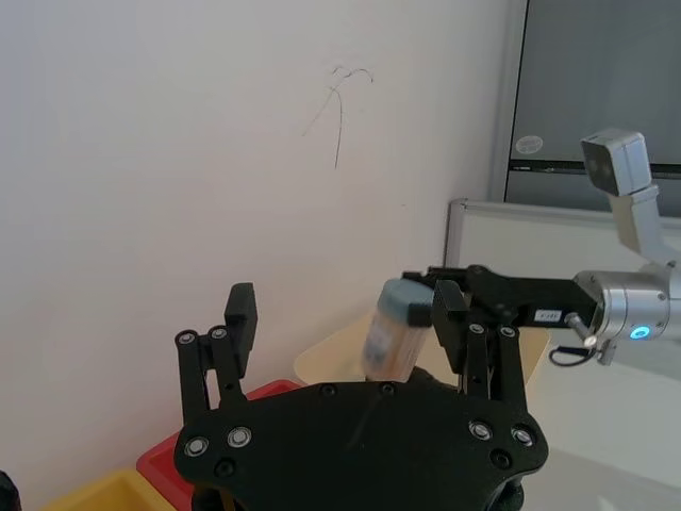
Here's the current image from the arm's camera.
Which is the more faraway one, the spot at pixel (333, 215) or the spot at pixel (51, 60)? I think the spot at pixel (333, 215).
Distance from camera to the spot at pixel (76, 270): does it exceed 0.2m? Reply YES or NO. YES
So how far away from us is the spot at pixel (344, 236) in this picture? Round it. 0.64m, roughly.
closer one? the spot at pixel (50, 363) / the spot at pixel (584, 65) Closer: the spot at pixel (50, 363)
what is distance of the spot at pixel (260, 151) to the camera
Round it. I'd estimate 0.48m.
